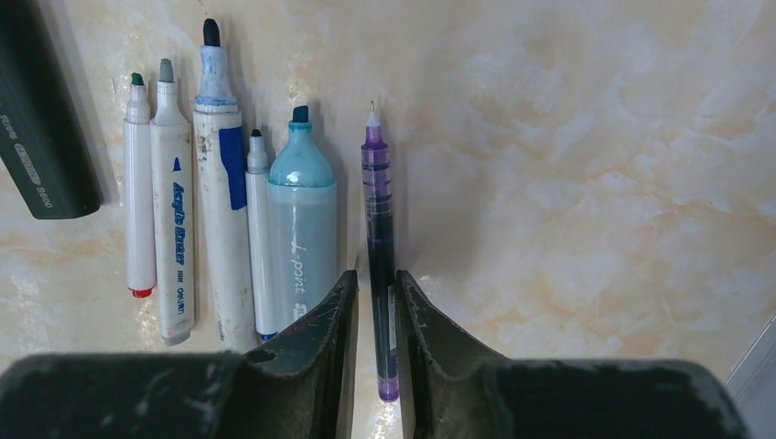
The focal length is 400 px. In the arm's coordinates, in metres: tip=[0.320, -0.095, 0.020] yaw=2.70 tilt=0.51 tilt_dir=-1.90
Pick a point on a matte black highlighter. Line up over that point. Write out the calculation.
Matte black highlighter: at (44, 155)
Where the gripper would land: (377, 276)
Gap right in the image ≈ -0.112 m
Gap up in the image ≈ 0.045 m
Image right, in the arm's axes = (cos(yaw), sin(yaw)) = (cos(2.70), sin(2.70)) = (-0.904, 0.427)
Image up, in the arm's axes = (-sin(yaw), cos(yaw)) = (-0.427, -0.904)
Move = gap right × image right + gap up × image up = -0.112 × (-0.904, 0.427) + 0.045 × (-0.427, -0.904) = (0.082, -0.089) m
Target = tip + move = (0.320, -0.095) + (0.082, -0.089) = (0.402, -0.184) m
Length of the move = √(0.082² + (-0.089)²) = 0.121 m
Already lined up (within 0.02 m)? 0.121 ≥ 0.02, so no
